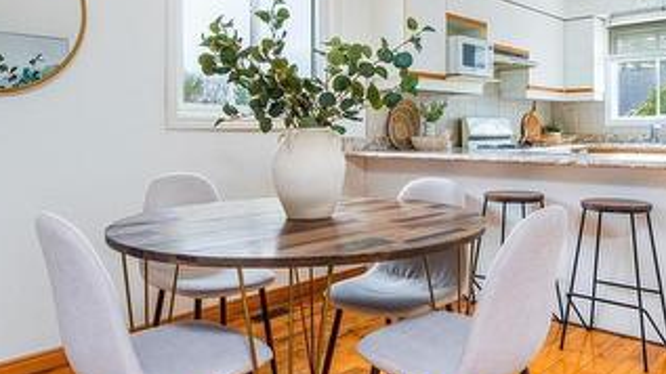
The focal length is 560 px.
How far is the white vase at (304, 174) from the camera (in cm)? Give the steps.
Edges: (308, 128), (308, 221)
Actual size ~ 29.2 cm
Apparent size = 221 - 128 = 93 px
Distance from the camera = focal length * actual size / apparent size = 560 * 29.2 / 93 = 175.8 cm
